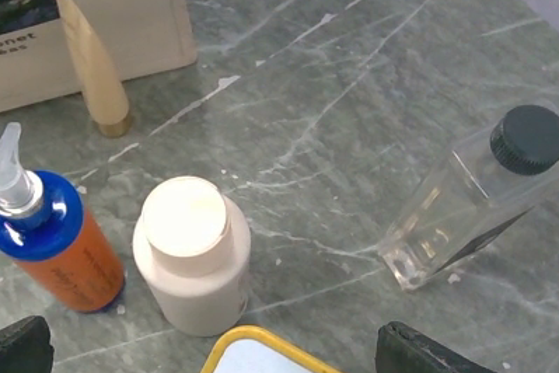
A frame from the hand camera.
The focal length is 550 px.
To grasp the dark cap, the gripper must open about 38 millimeters.
